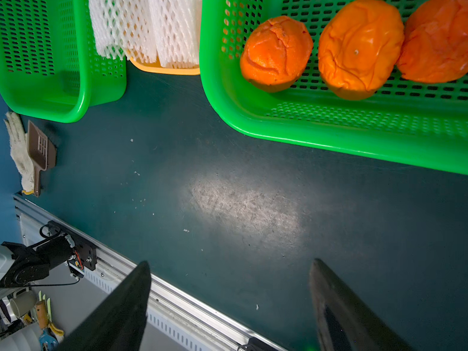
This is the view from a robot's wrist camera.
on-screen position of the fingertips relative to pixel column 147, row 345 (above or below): Above.
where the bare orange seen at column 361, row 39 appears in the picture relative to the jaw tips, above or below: Above.
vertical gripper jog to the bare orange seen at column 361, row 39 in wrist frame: Up by 98 mm.
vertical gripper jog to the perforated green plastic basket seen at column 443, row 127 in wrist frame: Up by 38 mm.
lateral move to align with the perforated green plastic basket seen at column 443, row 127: Right by 175 mm.
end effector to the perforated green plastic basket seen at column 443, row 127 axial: 96 mm.
